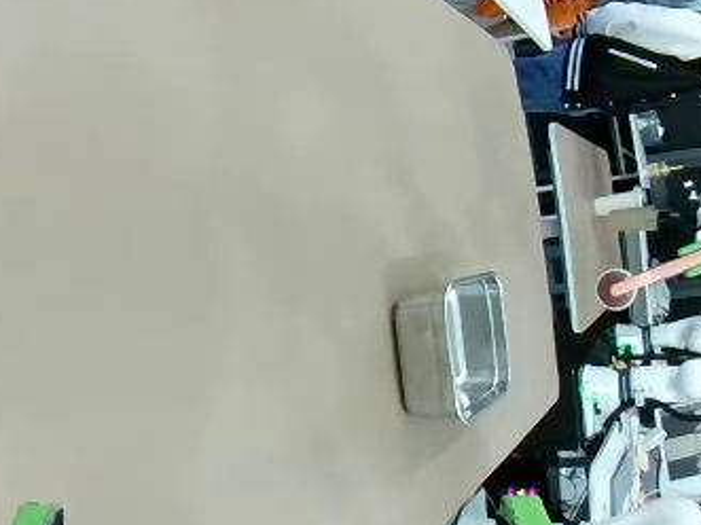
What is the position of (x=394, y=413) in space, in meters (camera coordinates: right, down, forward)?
(0.040, 0.132, 0.666)

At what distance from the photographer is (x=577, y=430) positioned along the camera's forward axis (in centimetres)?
208.7

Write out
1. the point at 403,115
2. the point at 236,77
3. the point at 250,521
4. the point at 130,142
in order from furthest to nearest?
the point at 403,115 > the point at 236,77 > the point at 250,521 > the point at 130,142

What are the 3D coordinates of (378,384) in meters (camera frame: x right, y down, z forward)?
(0.024, 0.101, 0.639)

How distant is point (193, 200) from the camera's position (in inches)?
17.73

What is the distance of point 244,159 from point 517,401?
0.655m

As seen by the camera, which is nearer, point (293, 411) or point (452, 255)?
point (293, 411)

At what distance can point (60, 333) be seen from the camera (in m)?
0.343

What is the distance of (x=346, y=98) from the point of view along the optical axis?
0.656m

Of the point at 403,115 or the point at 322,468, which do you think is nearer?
the point at 322,468

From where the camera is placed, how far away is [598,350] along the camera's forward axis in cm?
237.0

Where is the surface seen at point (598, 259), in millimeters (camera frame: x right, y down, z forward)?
(824, -17, 2472)

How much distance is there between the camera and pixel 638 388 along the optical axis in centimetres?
215.2

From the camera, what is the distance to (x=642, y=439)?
9.057 feet

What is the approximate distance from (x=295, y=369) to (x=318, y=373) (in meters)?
0.032

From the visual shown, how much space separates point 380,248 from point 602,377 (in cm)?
169.9

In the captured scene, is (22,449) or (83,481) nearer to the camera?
(22,449)

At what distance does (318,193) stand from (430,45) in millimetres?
378

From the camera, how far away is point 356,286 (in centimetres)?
62.9

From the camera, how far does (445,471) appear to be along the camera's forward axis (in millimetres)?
755

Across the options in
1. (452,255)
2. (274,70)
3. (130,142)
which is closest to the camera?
(130,142)

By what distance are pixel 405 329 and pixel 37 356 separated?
1.298 ft

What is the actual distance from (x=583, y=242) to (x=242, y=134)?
191.5cm
